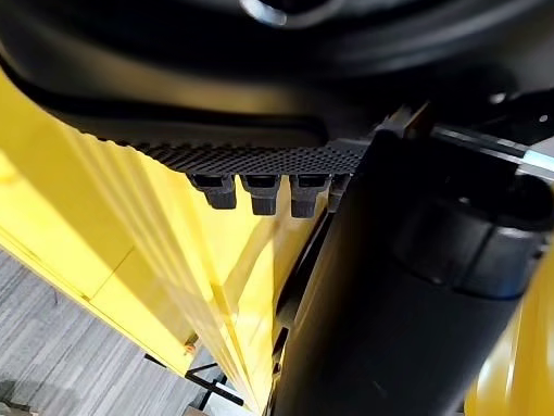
**From this vantage point, how far off is the spot at pixel column 41, row 289, in centimeters? Format: JSON**
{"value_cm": 80.0}

**Compute the depth of the spot at pixel column 429, row 255 in camera coordinates. Answer in centimeters. Format: JSON**
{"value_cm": 4.6}

**depth from camera for the spot at pixel column 156, row 241
Answer in centimeters. Format: JSON**
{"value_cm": 18.0}

